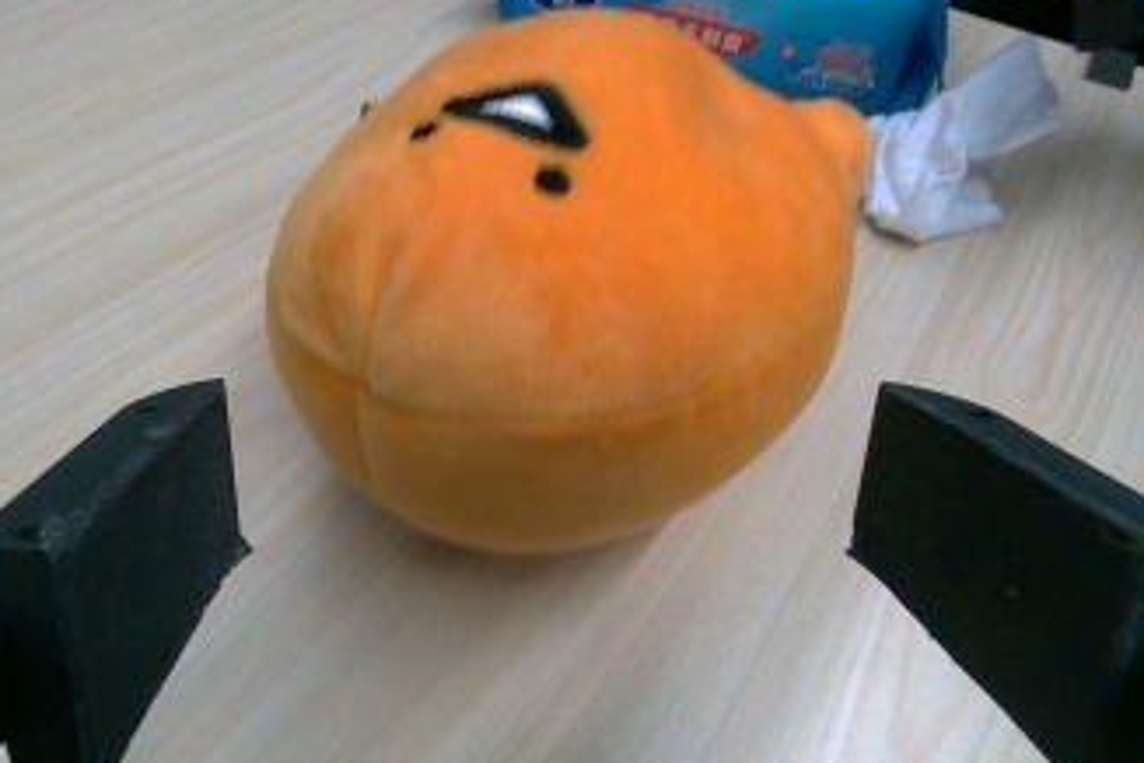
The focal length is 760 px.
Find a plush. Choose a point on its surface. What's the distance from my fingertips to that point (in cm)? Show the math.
Where the fingertips would meet: pixel (544, 418), depth ≈ 11.4 cm
Plush: pixel (561, 281), depth ≈ 11.9 cm
Ahead = object depth − fingertip depth = 11.9 − 11.4 = 0.5 cm
Right of the fingertips ≈ 0.3 cm
Down from the fingertips ≈ -2.1 cm
Straight-line distance = √(ahead² + right² + down²) = √(0.5² + 0.3² + (-2.1)²) = 2.2 cm
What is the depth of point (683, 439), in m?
0.13
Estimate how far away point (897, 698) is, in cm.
17.4
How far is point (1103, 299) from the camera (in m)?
0.27
